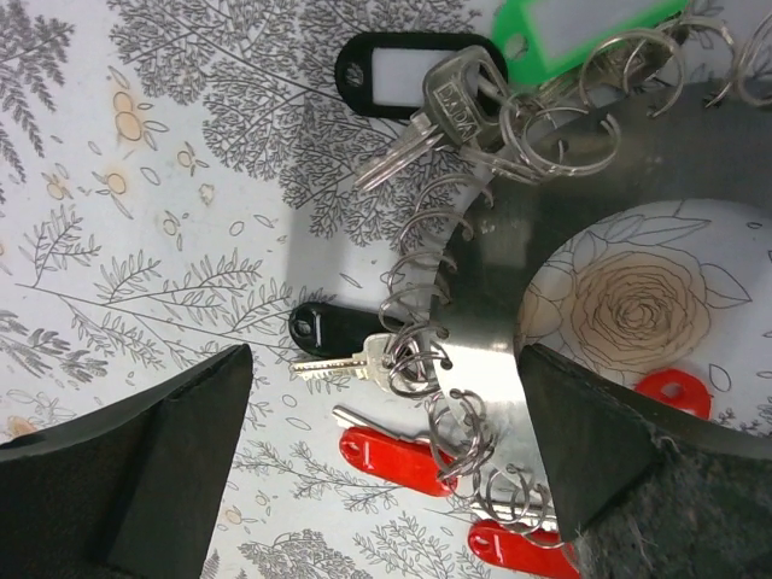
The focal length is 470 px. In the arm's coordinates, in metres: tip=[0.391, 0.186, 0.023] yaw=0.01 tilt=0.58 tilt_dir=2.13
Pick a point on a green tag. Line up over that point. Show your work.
Green tag: pixel (567, 30)
Spot straight below the gripper: (401, 335)
Gap right in the picture ≈ 0.042 m
Gap up in the picture ≈ 0.091 m
Picture right, in the arm's axes = (cos(yaw), sin(yaw)) = (cos(0.01), sin(0.01)) = (1.000, 0.010)
Picture up, in the arm's axes = (-sin(yaw), cos(yaw)) = (-0.010, 1.000)
Move = gap right × picture right + gap up × picture up = 0.042 × (1.000, 0.010) + 0.091 × (-0.010, 1.000) = (0.041, 0.091) m
Target = tip + move = (0.391, 0.186) + (0.041, 0.091) = (0.432, 0.277) m
Distance to move = √(0.041² + 0.091²) = 0.100 m
Lined up before moving (within 0.02 m)? 0.100 ≥ 0.02, so no
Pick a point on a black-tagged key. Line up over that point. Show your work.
Black-tagged key: pixel (415, 85)
Spot straight below the gripper: (401, 335)
Gap right in the picture ≈ 0.003 m
Gap up in the picture ≈ 0.079 m
Picture right, in the arm's axes = (cos(yaw), sin(yaw)) = (cos(0.01), sin(0.01)) = (1.000, 0.010)
Picture up, in the arm's axes = (-sin(yaw), cos(yaw)) = (-0.010, 1.000)
Move = gap right × picture right + gap up × picture up = 0.003 × (1.000, 0.010) + 0.079 × (-0.010, 1.000) = (0.002, 0.079) m
Target = tip + move = (0.391, 0.186) + (0.002, 0.079) = (0.393, 0.265) m
Distance to move = √(0.002² + 0.079²) = 0.079 m
Lined up before moving (within 0.02 m)? 0.079 ≥ 0.02, so no
